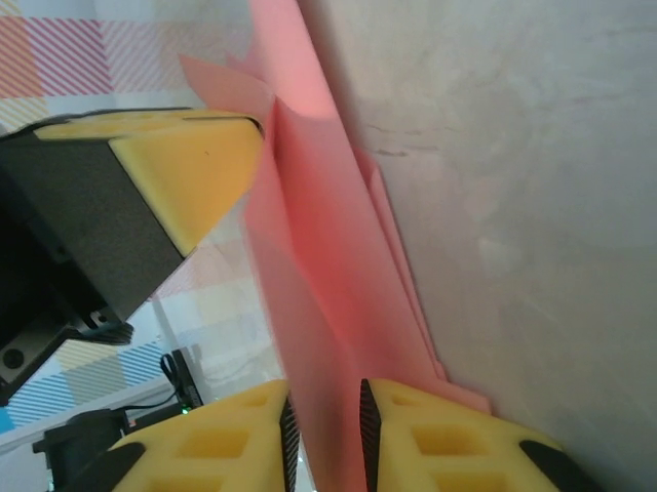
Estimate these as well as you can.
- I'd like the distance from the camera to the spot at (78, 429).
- 14.9 inches
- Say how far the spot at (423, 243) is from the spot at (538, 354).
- 1.1 inches
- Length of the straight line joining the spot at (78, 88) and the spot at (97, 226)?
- 20.7 inches
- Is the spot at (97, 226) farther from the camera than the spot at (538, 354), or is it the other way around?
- the spot at (97, 226)
